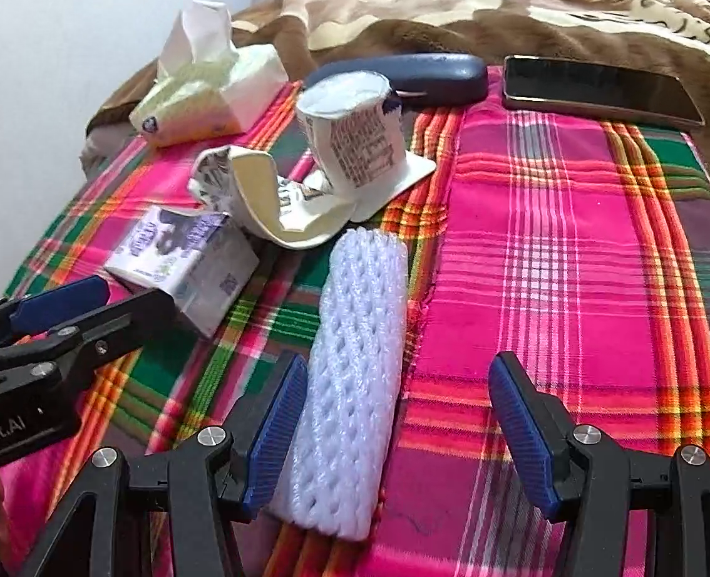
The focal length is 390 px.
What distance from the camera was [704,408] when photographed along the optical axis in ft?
0.306

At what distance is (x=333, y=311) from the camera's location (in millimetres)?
132

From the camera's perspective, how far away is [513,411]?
92mm

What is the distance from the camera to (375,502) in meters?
0.105

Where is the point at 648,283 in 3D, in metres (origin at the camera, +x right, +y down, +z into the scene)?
(0.124, 0.000, 0.130)

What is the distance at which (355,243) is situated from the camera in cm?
14.9

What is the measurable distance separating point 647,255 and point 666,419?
0.252ft

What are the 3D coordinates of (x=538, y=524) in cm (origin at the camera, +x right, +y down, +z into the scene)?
(5.5, 7.6, 9.5)

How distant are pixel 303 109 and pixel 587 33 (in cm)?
42.6

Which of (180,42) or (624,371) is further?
(180,42)

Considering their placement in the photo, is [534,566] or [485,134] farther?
[485,134]

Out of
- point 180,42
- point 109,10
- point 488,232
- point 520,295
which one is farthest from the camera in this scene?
point 109,10

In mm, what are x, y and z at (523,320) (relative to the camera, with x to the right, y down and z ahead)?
(65, 13, 140)

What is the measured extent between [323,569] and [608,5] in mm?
906

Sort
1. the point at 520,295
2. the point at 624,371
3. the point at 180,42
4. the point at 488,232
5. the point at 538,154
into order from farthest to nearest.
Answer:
the point at 180,42
the point at 538,154
the point at 488,232
the point at 520,295
the point at 624,371

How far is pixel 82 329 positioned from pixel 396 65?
0.262 metres

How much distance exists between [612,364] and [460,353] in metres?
0.059

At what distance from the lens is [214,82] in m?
0.275

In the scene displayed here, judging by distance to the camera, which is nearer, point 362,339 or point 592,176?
point 362,339

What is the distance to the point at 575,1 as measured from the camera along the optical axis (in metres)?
0.527

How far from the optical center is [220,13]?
0.239 metres

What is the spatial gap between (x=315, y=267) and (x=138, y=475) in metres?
0.132

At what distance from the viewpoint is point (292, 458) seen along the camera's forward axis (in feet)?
0.349
